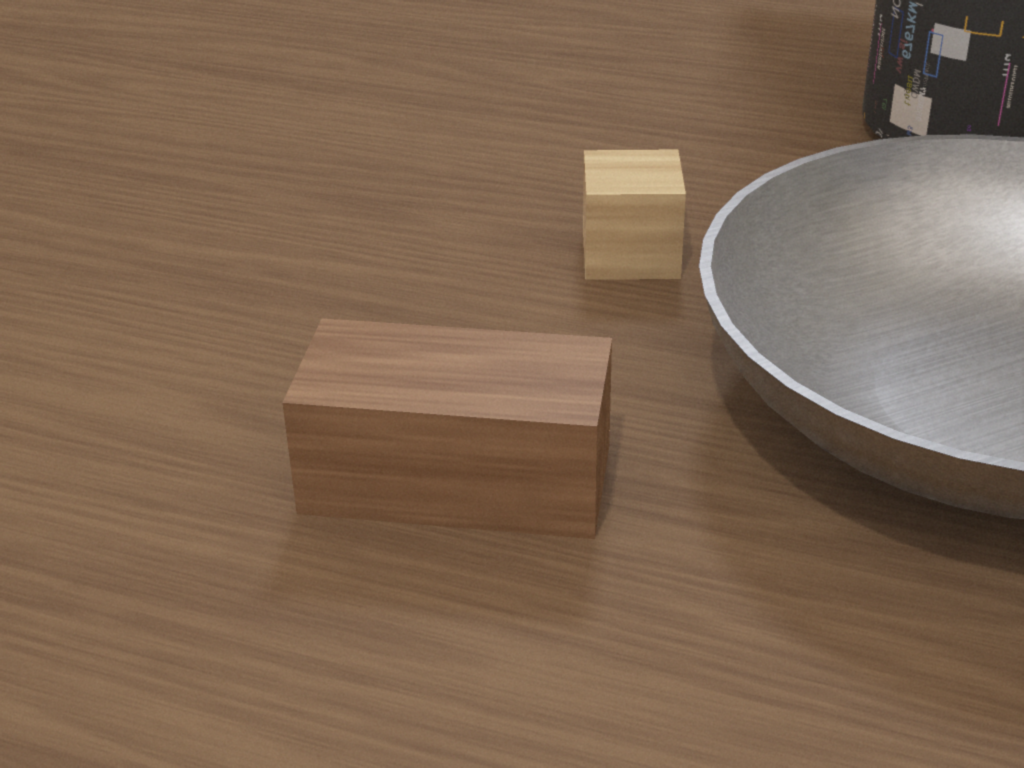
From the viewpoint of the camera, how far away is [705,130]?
22.36 inches

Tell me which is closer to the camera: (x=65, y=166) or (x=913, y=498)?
(x=913, y=498)

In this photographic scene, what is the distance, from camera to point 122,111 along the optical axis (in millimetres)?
591

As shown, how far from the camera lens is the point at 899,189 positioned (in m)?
0.465

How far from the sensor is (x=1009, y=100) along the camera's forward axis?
51.0 centimetres

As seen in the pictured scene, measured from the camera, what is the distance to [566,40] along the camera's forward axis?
64.2 centimetres

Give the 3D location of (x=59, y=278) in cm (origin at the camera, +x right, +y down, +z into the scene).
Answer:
(-14.6, -3.4, 48.6)

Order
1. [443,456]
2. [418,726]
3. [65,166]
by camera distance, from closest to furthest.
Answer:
[418,726] < [443,456] < [65,166]

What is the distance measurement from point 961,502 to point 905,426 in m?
0.059

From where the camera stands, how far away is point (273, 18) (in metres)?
0.668

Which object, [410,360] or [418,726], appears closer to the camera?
[418,726]

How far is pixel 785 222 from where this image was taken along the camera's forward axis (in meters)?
0.449

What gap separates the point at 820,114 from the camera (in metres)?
0.578

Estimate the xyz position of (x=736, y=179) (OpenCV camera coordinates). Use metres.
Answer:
(0.080, -0.073, 0.535)

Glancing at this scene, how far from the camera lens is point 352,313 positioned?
0.466 m

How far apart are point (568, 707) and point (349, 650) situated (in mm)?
53

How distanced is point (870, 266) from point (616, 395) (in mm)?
94

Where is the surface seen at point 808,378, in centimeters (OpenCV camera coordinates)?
(8.3, -0.2, 41.9)

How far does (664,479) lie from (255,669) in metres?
0.119

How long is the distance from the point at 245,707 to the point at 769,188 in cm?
21.7

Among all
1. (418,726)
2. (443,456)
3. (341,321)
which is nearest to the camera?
(418,726)

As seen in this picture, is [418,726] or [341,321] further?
[341,321]
